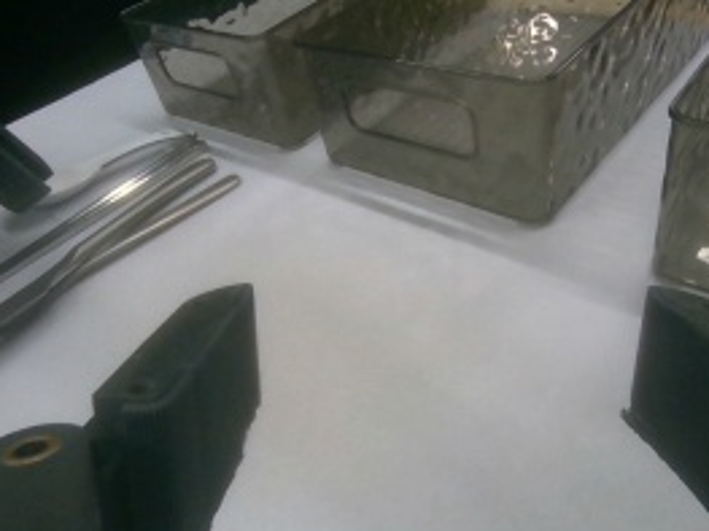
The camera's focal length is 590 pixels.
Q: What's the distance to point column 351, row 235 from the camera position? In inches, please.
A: about 12.2 in
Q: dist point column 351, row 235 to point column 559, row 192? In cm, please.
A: about 10.7 cm
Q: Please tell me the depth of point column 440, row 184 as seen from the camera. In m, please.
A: about 0.309 m
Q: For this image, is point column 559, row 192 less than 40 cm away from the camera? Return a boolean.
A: true
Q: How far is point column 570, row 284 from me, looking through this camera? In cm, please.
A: about 25.2 cm
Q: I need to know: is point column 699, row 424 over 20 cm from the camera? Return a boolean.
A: false
